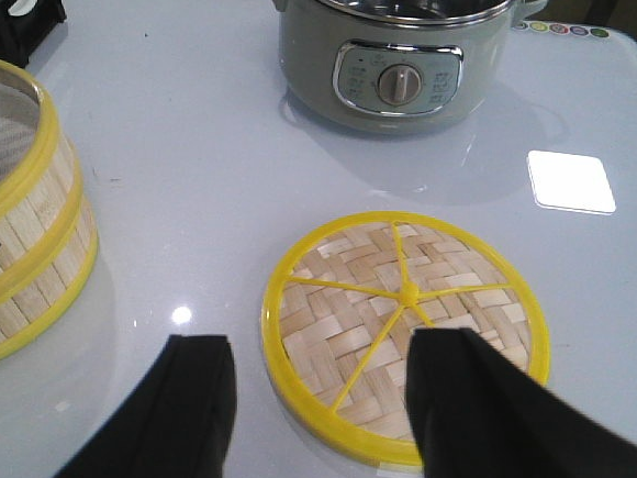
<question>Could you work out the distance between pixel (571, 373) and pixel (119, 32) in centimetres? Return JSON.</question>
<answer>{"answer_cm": 62.6}</answer>
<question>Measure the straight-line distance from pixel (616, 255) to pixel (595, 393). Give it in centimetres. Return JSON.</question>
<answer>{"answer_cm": 14.6}</answer>
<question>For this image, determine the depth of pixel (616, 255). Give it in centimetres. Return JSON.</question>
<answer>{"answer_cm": 49.6}</answer>
